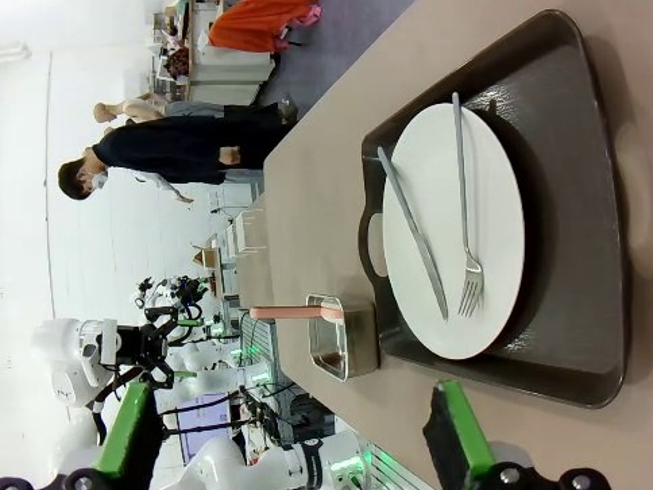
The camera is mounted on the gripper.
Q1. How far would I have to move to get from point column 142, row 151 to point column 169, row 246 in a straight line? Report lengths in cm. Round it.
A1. 172

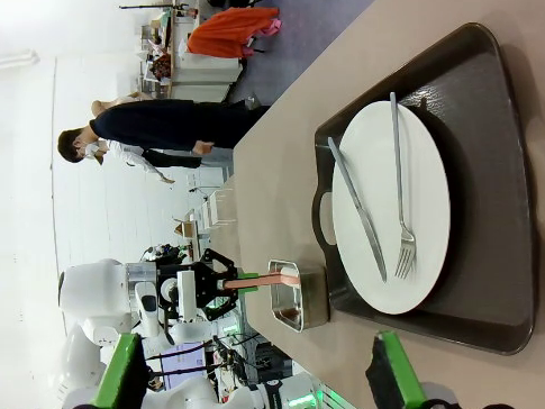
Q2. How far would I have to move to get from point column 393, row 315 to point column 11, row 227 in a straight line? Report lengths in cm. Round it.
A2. 411

